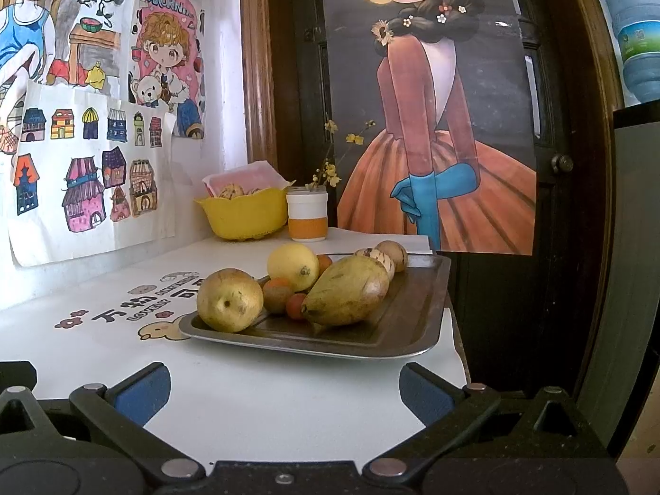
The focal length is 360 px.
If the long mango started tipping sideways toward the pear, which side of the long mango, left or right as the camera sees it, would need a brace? left
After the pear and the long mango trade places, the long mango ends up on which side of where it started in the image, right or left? left
